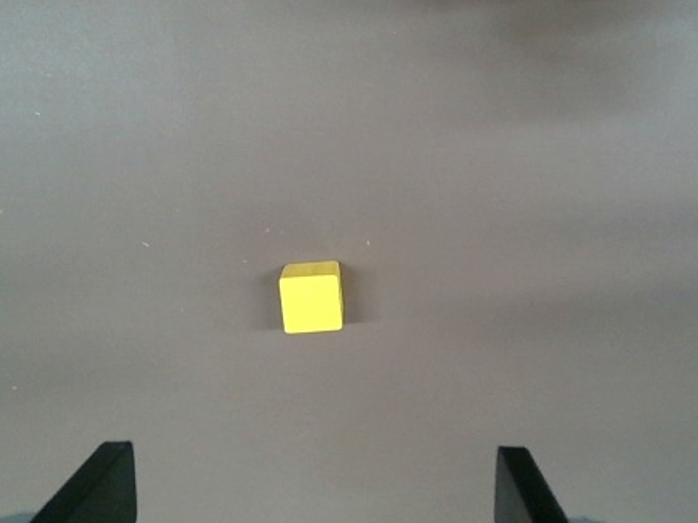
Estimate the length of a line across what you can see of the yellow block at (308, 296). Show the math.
Actual size ≈ 4.9 cm
Endpoints: (282, 299), (341, 294)
Apparent size = √((341 − 282)² + (299 − 294)²) = 59 px
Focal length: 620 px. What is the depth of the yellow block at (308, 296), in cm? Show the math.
Depth = focal length × actual size / apparent size = 620 × 4.9 / 59 = 51.5 cm
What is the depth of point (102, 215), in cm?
55.0
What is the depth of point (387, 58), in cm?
52.7
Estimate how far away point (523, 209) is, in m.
0.56
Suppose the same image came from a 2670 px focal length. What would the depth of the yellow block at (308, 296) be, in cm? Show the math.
Depth = focal length × actual size / apparent size = 2670 × 4.9 / 59 = 221.7 cm
